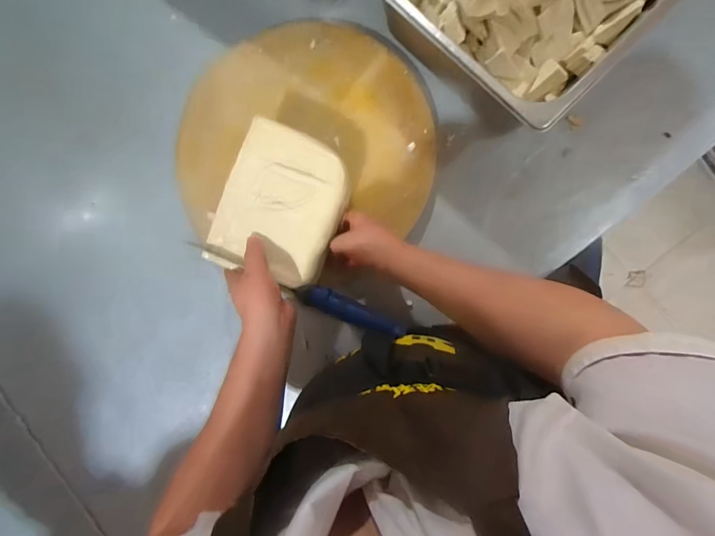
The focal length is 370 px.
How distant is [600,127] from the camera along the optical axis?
541 millimetres

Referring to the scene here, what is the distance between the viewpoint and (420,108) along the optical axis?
1.770 feet

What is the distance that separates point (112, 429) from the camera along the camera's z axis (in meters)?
0.622

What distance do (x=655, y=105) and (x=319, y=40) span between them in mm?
495

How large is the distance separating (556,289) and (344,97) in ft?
1.306

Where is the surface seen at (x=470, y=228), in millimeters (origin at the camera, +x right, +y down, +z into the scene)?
(168, -59, 557)

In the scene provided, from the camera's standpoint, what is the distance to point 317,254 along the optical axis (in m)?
0.480

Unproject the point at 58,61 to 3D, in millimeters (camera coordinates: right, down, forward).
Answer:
(-370, -255, 461)

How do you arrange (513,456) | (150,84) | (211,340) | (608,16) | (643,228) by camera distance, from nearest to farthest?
(513,456) < (608,16) < (150,84) < (211,340) < (643,228)

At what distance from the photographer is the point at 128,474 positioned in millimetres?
606

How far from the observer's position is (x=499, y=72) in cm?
48.7

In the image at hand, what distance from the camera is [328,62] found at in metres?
0.554

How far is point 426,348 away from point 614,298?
1.153 m

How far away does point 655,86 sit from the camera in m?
0.525

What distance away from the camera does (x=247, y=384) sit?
1.298 ft

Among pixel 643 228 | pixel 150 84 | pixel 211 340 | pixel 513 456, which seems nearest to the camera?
pixel 513 456

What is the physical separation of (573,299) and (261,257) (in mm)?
339

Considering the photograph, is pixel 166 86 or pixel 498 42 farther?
pixel 166 86

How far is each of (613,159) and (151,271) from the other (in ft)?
2.417

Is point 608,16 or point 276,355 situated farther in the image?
point 608,16

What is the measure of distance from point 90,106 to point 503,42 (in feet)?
1.803

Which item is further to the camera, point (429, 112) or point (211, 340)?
point (211, 340)

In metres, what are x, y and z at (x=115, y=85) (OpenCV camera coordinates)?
(-0.321, -0.242, 0.494)
